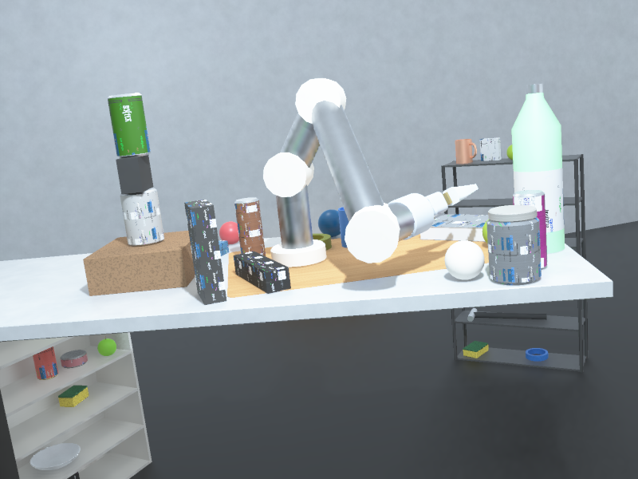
### Distance of the box at (140, 266) relative to the ball at (464, 260) in m? Just the number.
0.61

### Looking at this photo, what's the depth of the ball at (464, 260) in m? Just the number.
1.10

### Any idea how far the spot at pixel (551, 189) is from the bottle at (541, 160) in m? Just the number.
0.06

### Need depth of the box at (140, 266) from the camera. Give it in m. Just the number.
1.28

